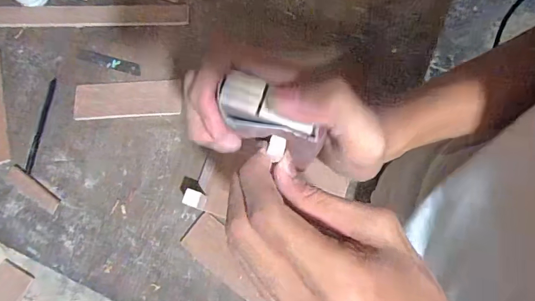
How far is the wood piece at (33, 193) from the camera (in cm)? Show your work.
Edge pixels: (7, 172), (57, 207)
Physical span ≈ 8.0 cm
Span in the image = sqrt((57 - 7)^2 + (207 - 172)^2) = 61 px
Focal length ≈ 380 px
Distance = focal length * physical span / span in the image = 380 * 8.0 / 61 = 49.8 cm
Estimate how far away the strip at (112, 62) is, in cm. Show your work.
Edge pixels: (77, 53), (140, 71)
Physical span ≈ 9.5 cm
Span in the image = sqrt((140 - 77)^2 + (71 - 53)^2) = 66 px
Distance = focal length * physical span / span in the image = 380 * 9.5 / 66 = 54.7 cm
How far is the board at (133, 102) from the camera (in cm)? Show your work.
Edge pixels: (73, 103), (181, 96)
Physical span ≈ 14.9 cm
Span in the image = sqrt((181 - 73)^2 + (103 - 96)^2) = 108 px
Distance = focal length * physical span / span in the image = 380 * 14.9 / 108 = 52.4 cm
